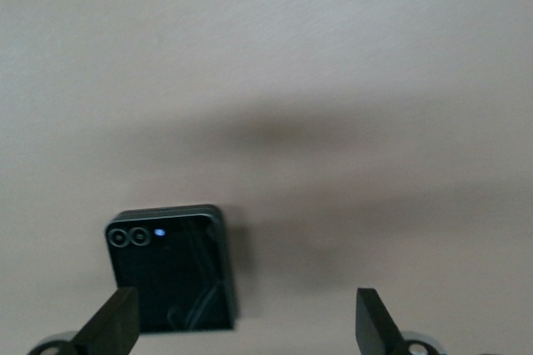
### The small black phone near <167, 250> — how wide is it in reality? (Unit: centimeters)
It measures about 7 centimeters.

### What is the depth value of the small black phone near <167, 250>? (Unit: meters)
I'd estimate 0.22 meters.

